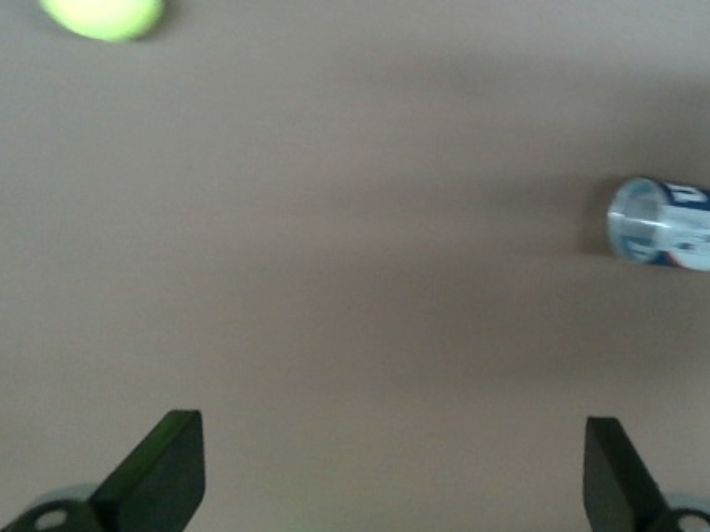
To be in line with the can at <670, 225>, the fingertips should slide 8.0 inches to the right.
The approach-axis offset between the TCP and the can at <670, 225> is 14.8 inches.
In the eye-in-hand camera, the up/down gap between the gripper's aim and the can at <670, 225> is 0.6 inches up.
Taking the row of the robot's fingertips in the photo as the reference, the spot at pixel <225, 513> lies below it.
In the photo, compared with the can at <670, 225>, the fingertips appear lower.
